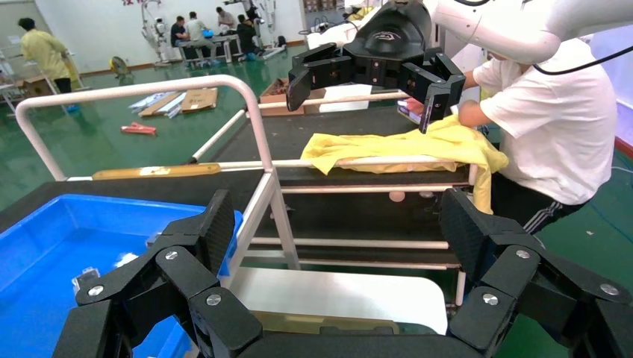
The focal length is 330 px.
Prompt: Point (354, 239) — depth?
Response: It's about 4.7 ft away.

Prompt: How far would I have to move to get from point (146, 114) to the person seen at (552, 127) in a straight line?
Response: Roughly 14.8 ft.

Prompt: I want to know how far point (534, 148) is from the camera.
Response: It's roughly 3.6 ft from the lens.

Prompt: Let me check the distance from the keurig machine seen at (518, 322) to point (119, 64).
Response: The camera can't see the keurig machine from here.

